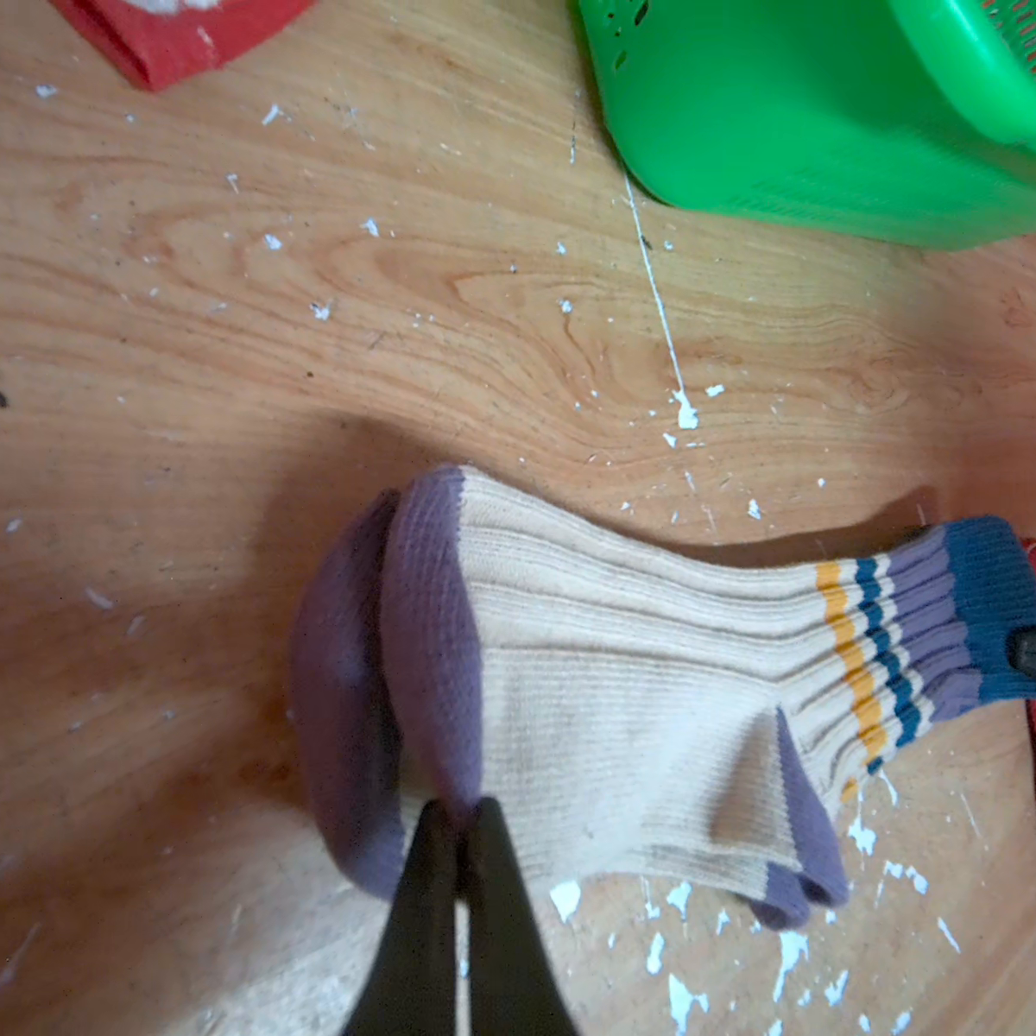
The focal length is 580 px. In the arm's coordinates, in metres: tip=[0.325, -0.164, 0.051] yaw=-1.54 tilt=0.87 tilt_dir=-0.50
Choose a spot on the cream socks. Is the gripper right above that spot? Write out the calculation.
Cream socks: pixel (603, 680)
Spot straight below the gripper: (419, 813)
Error right in the picture: about 0.056 m
Error up in the picture: about 0.020 m
Picture right, in the arm's axes = (cos(yaw), sin(yaw)) = (cos(-1.54), sin(-1.54)) = (0.031, -1.000)
Picture up, in the arm's axes = (-sin(yaw), cos(yaw)) = (1.000, 0.031)
Move = error right * picture right + error up * picture up = 0.056 * (0.031, -1.000) + 0.020 * (1.000, 0.031) = (0.022, -0.055) m
New position = tip + move = (0.325, -0.164) + (0.022, -0.055) = (0.347, -0.219) m
Distance to move = sqrt(0.022^2 + (-0.055)^2) = 0.059 m
Lined up (within 0.02 m)? 0.059 >= 0.02, so no
